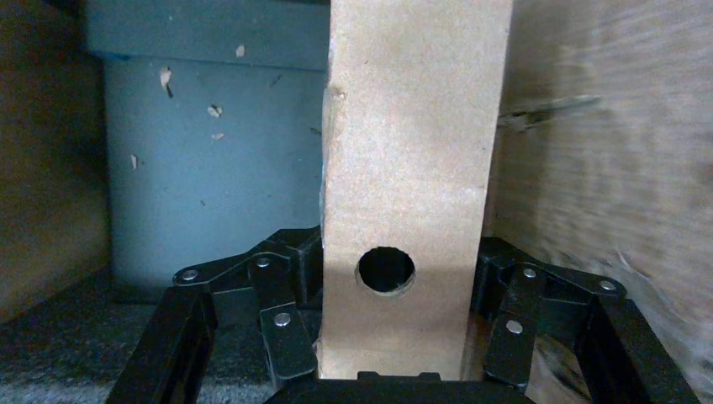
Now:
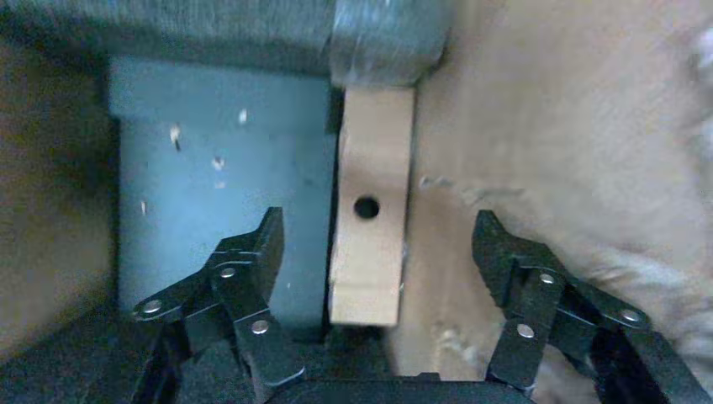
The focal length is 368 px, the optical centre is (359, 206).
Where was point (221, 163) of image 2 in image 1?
[218, 111]
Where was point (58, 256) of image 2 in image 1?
[43, 214]
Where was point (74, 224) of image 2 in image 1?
[60, 180]
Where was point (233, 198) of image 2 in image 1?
[231, 150]
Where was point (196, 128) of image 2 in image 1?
[188, 68]
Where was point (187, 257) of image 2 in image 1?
[183, 216]
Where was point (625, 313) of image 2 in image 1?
on the gripper
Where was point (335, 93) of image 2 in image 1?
hidden
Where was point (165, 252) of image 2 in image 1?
[159, 211]
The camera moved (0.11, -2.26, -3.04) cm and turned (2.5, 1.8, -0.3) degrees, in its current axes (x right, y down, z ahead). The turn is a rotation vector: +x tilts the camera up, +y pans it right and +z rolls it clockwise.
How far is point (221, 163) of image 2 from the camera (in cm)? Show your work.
In image 1: (218, 111)
Lens distortion: small
Corrected for the turn = (218, 111) rotated by (-2.5, -1.8, 0.3) degrees = (207, 126)
Shift in y = 126 − 163 = -37 px
Pixels from centre = 126 − 206 = -80 px
Depth = (focal length × move down − pixels from centre × move ahead) ÷ shift = (368 × (-2.26) − (-80) × (-3.04)) ÷ (-37) = (-831.68 − 243.2) ÷ (-37) = -1074.88 ÷ (-37) = 29.1 cm
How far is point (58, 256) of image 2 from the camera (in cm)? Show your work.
In image 1: (43, 214)
Lens distortion: small
Corrected for the turn = (43, 214) rotated by (-2.5, -1.8, 0.3) degrees = (22, 229)
Shift in x = 22 − 58 = -36 px
Pixels from centre = 22 − 359 = -337 px
Depth = (focal length × move right − pixels from centre × move ahead) ÷ shift = (368 × 0.11 − (-337) × (-3.04)) ÷ (-36) = (40.48 − 1024.48) ÷ (-36) = -984 ÷ (-36) = 27.3 cm
